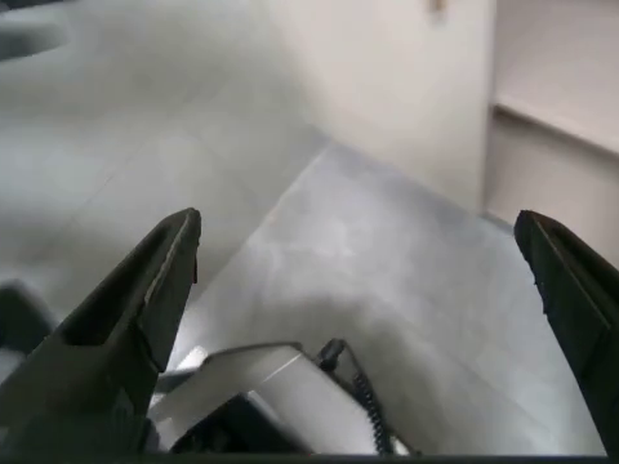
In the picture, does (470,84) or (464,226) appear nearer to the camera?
(470,84)

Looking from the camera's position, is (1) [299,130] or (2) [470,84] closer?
(2) [470,84]

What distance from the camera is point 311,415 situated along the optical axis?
576 millimetres

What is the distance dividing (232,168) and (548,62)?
1.952ft

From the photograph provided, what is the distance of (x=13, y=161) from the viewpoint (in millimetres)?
581

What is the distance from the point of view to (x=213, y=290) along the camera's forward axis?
1.040m

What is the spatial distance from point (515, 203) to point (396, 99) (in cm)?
33.3

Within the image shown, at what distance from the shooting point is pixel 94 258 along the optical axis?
0.758 m

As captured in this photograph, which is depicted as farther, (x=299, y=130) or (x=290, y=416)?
(x=299, y=130)

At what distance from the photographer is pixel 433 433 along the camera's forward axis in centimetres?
75.6

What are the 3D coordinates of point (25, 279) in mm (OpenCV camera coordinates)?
(-450, 75, 689)

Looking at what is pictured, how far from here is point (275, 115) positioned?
882 millimetres

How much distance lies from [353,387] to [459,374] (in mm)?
279

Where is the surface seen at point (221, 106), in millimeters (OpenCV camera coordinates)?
(-159, -229, 775)

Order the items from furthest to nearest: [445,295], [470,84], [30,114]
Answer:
[445,295], [30,114], [470,84]

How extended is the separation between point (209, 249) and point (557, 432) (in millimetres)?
762

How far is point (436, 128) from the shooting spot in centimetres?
52.2

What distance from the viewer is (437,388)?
0.784 meters

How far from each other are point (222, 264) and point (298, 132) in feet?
1.192

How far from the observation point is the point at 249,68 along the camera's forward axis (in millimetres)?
757

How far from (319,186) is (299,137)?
13.3 cm

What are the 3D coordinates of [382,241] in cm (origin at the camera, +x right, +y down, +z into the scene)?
(16.3, 2.1, 93.4)

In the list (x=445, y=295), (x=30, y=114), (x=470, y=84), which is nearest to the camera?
(x=470, y=84)
